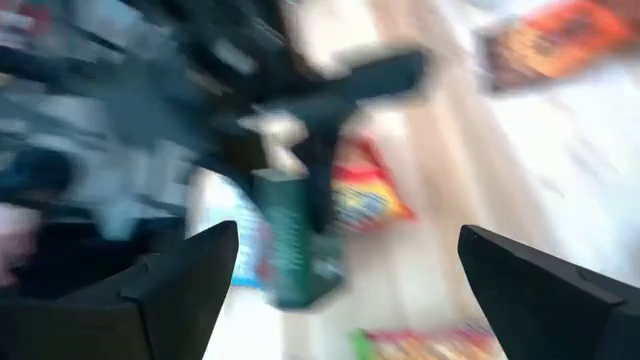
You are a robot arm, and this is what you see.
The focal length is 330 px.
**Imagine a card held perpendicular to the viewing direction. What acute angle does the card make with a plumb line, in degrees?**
51

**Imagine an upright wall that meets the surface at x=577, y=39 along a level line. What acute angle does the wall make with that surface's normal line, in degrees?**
30

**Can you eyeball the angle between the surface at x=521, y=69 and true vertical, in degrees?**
85

